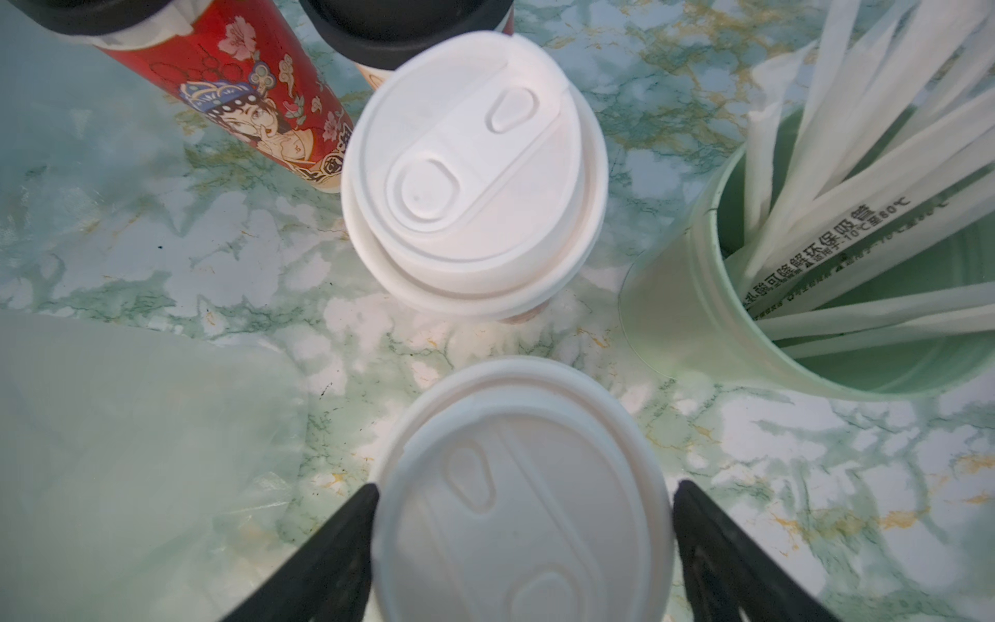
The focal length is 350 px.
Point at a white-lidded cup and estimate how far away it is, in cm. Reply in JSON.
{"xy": [474, 173], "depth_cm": 10.7}
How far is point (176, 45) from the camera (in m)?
0.16
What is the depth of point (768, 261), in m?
0.18
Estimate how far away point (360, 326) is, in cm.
27.7
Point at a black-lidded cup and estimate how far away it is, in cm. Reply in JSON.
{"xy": [378, 33], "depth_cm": 12.9}
